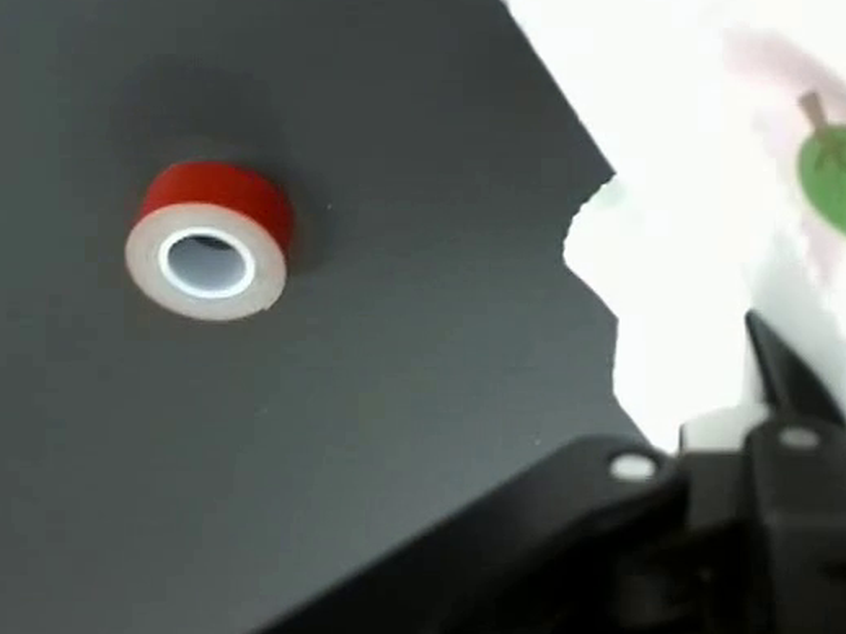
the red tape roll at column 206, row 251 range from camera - 16.1 in
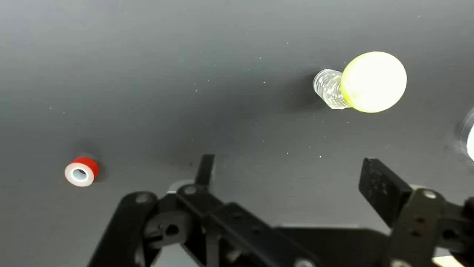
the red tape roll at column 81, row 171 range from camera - 20.2 in
